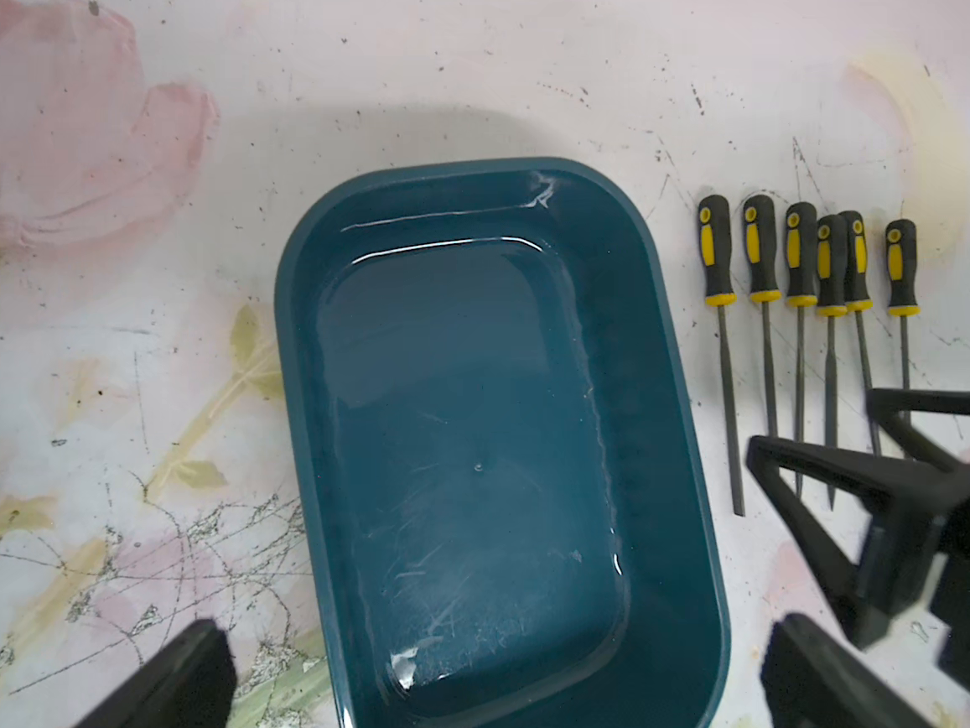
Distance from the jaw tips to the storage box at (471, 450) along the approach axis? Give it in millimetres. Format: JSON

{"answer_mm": 165}

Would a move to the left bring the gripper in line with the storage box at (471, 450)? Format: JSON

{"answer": true}

